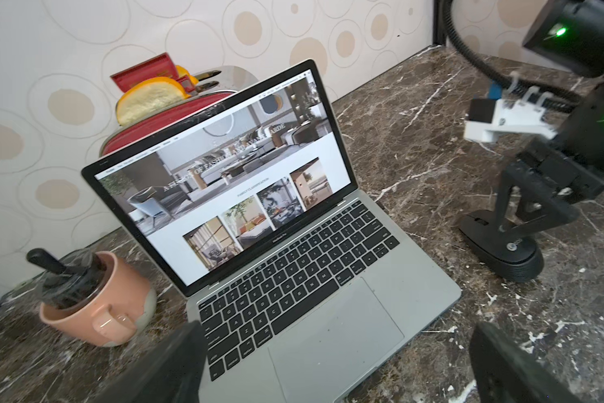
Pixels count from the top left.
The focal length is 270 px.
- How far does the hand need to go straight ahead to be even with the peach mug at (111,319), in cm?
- 15 centimetres.
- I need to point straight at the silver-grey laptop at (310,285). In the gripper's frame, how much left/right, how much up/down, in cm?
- Left by 3 centimetres and down by 19 centimetres.
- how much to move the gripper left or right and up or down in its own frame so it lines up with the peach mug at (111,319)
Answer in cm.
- Left by 25 centimetres and down by 18 centimetres.
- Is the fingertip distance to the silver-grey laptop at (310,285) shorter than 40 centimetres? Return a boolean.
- True
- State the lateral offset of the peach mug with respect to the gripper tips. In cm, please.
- Left by 25 centimetres.
